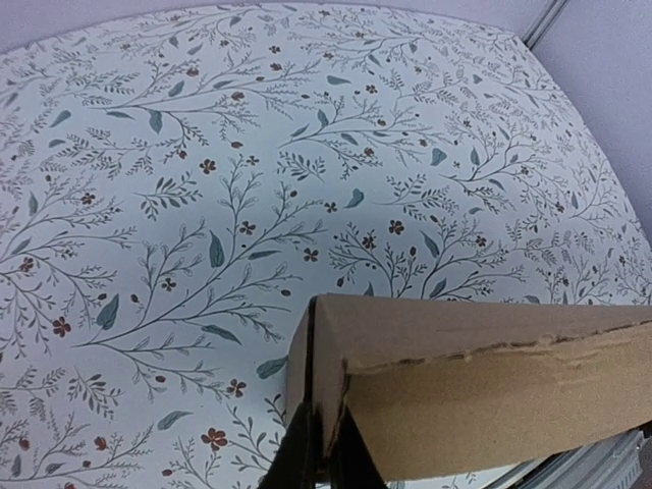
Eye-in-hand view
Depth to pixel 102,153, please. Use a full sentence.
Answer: The camera sees pixel 102,153 at a depth of 31.0 cm.
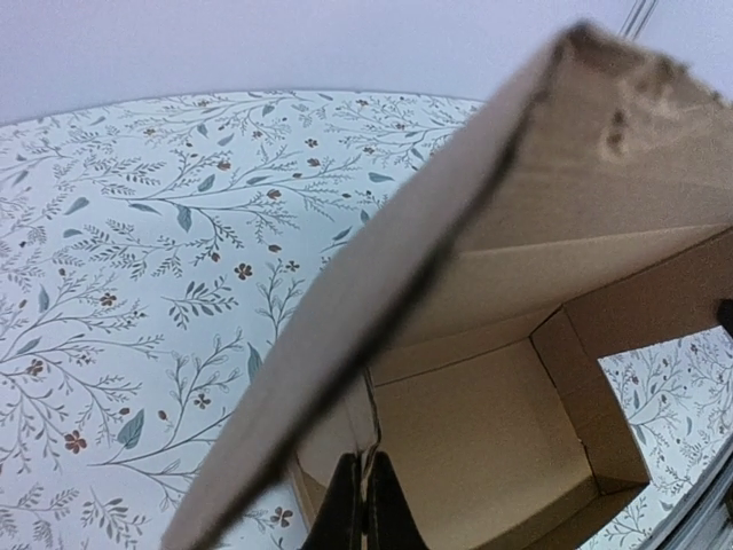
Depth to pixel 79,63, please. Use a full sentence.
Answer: The camera sees pixel 79,63 at a depth of 38.3 cm.
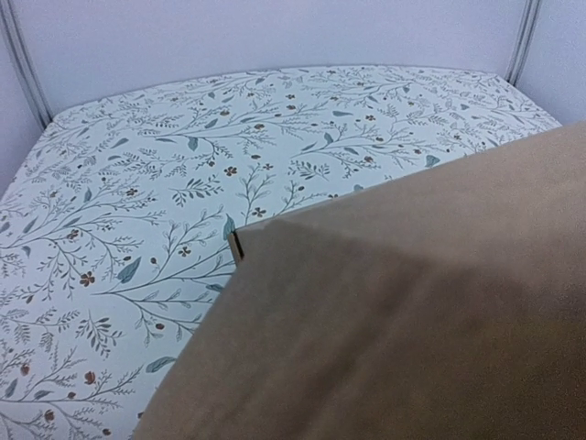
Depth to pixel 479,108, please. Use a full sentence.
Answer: The camera sees pixel 479,108 at a depth of 50.8 cm.
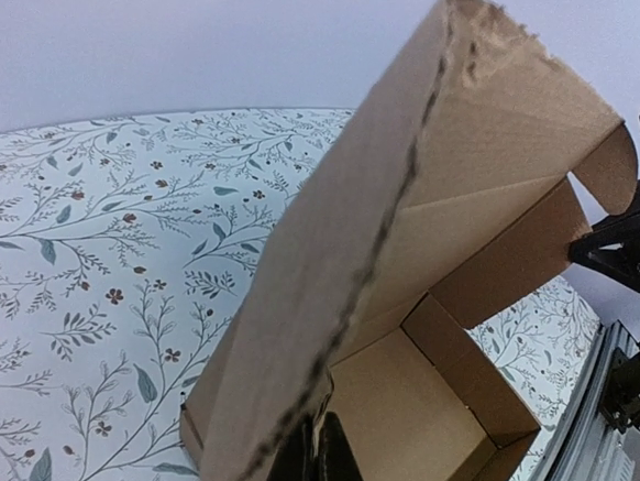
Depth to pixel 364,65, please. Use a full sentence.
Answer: The camera sees pixel 364,65 at a depth of 75.7 cm.
